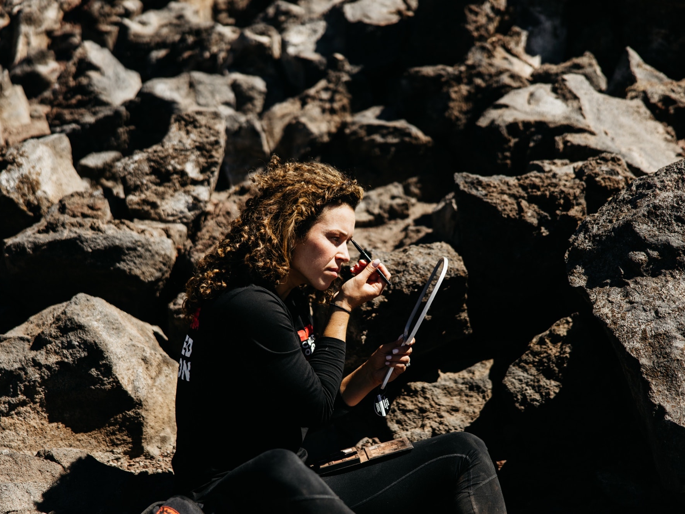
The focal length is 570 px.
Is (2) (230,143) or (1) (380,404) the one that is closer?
(1) (380,404)

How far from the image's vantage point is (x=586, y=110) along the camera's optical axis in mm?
4627

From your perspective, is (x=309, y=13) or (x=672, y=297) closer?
(x=672, y=297)

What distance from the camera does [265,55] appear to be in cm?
652

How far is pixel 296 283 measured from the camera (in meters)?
2.55

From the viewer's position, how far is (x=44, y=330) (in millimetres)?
3390

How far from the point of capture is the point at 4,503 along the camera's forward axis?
2.73m

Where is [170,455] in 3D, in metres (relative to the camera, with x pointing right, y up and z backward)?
(-1.01, -1.16, -3.33)

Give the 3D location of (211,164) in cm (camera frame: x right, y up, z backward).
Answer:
(-110, 78, -477)

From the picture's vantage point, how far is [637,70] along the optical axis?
513 centimetres

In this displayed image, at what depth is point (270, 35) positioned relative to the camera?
6.68 metres

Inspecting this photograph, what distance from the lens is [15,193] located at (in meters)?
4.35

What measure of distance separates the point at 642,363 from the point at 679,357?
0.16m

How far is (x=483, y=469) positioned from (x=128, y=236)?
2.78 meters

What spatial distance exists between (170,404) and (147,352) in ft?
1.14

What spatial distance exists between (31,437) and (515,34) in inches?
222

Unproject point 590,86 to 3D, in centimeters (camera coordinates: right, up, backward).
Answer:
(221, 152, -504)

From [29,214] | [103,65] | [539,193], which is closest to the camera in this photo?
[539,193]

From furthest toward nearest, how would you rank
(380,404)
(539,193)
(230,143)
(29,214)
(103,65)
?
(103,65)
(230,143)
(29,214)
(539,193)
(380,404)

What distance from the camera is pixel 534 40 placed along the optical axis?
6.00 meters

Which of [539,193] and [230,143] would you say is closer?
[539,193]

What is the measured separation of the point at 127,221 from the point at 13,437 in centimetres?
163

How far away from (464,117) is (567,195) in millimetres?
1963
